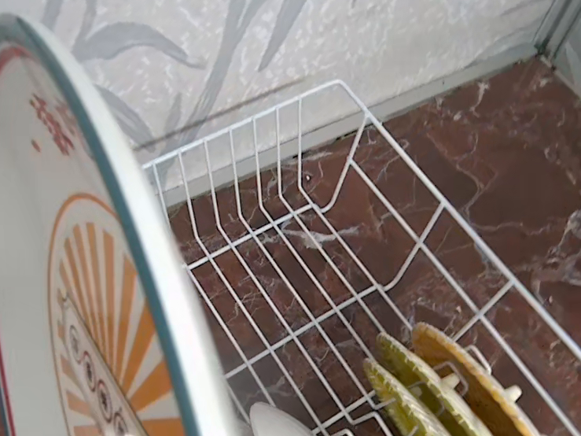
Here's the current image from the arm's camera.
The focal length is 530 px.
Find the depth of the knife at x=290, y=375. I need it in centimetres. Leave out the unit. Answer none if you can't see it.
none

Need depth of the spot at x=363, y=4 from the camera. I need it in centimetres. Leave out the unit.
61.7

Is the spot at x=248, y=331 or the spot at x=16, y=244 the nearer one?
spot at x=16, y=244

